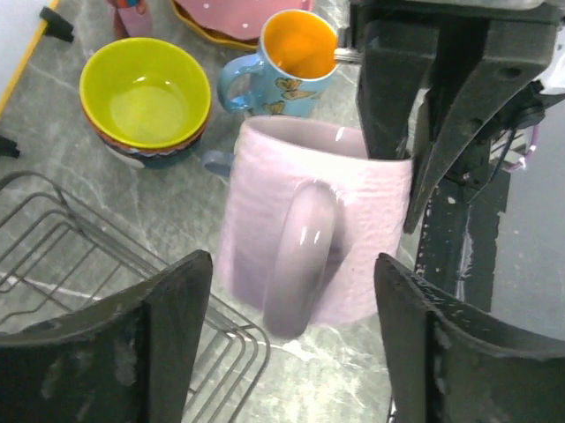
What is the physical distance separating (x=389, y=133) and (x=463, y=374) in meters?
0.117

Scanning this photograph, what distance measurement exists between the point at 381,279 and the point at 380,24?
0.083 m

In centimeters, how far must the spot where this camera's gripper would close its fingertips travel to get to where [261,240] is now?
2.9

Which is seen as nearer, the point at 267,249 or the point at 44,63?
the point at 267,249

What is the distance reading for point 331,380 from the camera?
42.4cm

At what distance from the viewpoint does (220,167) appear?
0.406 meters

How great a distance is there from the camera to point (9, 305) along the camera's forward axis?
37.8 centimetres

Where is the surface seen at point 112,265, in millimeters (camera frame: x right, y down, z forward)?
(-175, 56, 406)

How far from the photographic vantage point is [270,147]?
0.544 ft

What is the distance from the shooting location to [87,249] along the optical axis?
40.4 cm

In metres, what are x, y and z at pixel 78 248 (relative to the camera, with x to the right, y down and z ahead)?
(-0.208, 0.039, 0.402)

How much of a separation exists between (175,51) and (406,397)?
376mm

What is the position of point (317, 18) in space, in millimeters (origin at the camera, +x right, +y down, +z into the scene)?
(37, -203, 397)

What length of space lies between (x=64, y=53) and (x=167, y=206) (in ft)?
0.701

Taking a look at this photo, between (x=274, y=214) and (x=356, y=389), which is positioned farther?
(x=356, y=389)

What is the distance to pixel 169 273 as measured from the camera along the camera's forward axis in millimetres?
116

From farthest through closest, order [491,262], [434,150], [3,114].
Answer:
[491,262] → [3,114] → [434,150]

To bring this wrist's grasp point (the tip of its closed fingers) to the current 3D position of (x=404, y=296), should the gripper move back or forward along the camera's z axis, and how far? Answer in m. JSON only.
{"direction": "back", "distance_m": 0.051}

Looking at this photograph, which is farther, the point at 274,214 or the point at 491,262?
the point at 491,262

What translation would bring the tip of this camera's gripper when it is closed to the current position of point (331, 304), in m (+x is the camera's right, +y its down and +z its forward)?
(0.019, 0.025, 0.028)

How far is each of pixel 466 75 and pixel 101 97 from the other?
0.346 metres

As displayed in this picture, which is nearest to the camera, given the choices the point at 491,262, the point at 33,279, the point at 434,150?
the point at 434,150

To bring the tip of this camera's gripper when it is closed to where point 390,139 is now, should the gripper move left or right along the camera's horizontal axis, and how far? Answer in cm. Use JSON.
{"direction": "right", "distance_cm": 4.3}

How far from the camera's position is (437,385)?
0.074 meters

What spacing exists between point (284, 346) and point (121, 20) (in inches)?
15.61

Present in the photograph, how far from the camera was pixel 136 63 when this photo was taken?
1.278 feet

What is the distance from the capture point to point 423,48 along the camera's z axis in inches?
4.59
